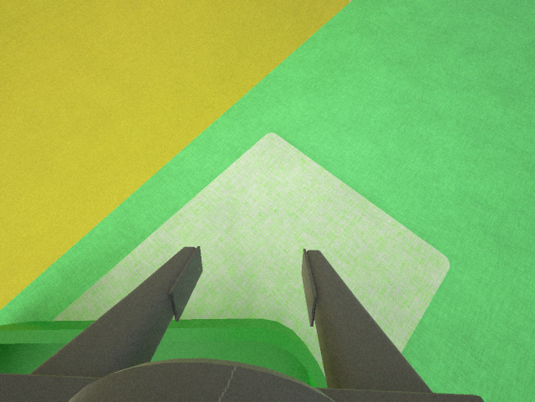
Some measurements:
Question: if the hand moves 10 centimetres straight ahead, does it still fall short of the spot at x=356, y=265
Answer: Nope.

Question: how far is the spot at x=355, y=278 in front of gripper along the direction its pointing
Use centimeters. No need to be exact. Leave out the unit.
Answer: 8

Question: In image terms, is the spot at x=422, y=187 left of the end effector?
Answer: Nope.

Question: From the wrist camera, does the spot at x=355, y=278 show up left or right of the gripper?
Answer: right

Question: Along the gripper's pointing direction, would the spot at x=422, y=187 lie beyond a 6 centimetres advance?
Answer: Yep.

